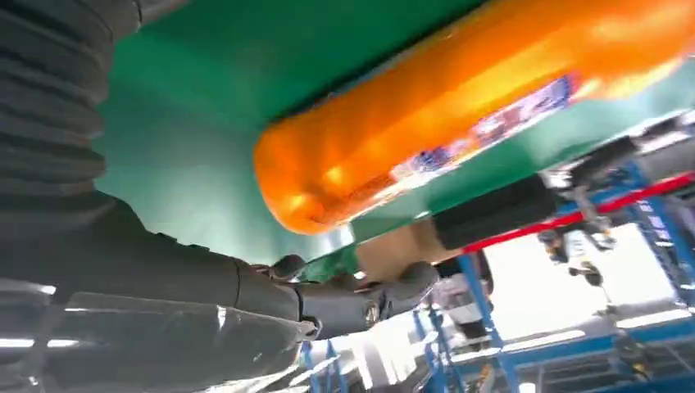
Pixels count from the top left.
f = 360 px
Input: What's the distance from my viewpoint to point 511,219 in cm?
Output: approx. 73.8 centimetres
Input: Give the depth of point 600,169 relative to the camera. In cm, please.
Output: approx. 71.4 centimetres
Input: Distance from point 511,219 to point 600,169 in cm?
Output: approx. 20.1 centimetres
